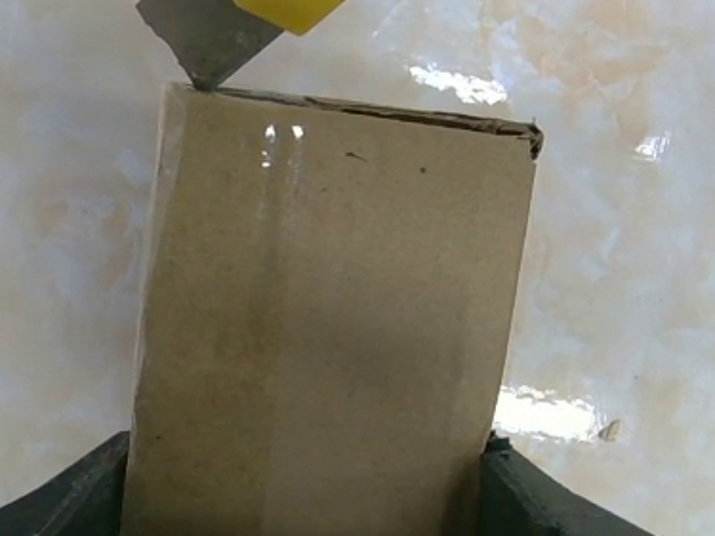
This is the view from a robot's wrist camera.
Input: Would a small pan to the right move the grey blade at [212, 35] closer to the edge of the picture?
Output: yes
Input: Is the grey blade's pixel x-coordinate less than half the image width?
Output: yes
